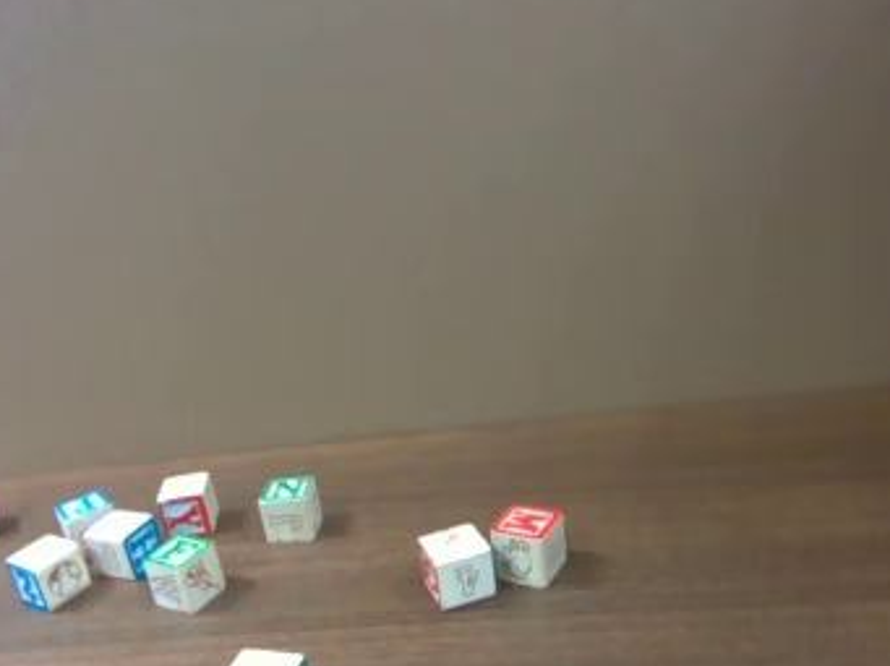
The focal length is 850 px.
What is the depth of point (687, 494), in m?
0.502
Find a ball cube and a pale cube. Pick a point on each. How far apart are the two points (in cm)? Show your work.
Ball cube: at (48, 562), depth ≈ 47.6 cm
Pale cube: at (186, 575), depth ≈ 45.3 cm
Difference across the image ≈ 8.5 cm
Depth difference = 47.6 - 45.3 = 2.3 cm
Straight-line distance = √(difference across the image² + depth difference²) = √(8.5² + 2.3²) = 8.8 cm
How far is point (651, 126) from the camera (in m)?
0.540
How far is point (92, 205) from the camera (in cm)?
57.5
